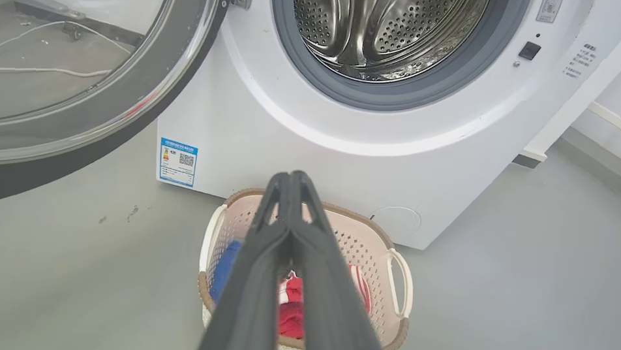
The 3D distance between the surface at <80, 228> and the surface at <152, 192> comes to 5.5 inches.
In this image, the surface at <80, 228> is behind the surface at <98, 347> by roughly 4.3 inches.
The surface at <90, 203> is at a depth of 23.7 inches.
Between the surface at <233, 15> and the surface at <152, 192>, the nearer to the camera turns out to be the surface at <233, 15>.
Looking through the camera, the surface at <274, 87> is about 20.1 inches away.
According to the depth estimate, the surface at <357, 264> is 23.8 inches from the camera.
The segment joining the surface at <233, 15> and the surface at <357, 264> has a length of 18.3 inches.
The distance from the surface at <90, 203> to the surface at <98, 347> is 10.7 inches.
